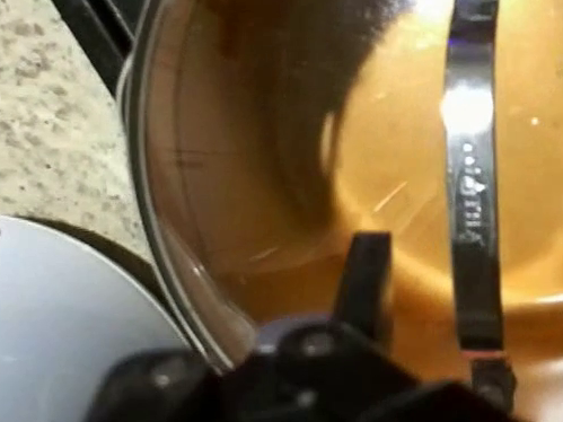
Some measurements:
The distance from the camera to the surface at (324,343) is 4.6 inches.
As the crow flies, the surface at (55,242) to the surface at (47,114) is 2.9 inches.
Ranking the surface at (40,386) and the surface at (31,51) by depth, the farther comes out as the surface at (31,51).
The distance of the surface at (44,361) from the surface at (40,386) is about 0.6 inches.
As for the surface at (384,371) and the surface at (44,361), the farther away is the surface at (44,361).
Looking through the camera, the surface at (47,114) is about 19.5 inches away.
From the viewpoint of this photo, the surface at (55,242) is 18.7 inches away.
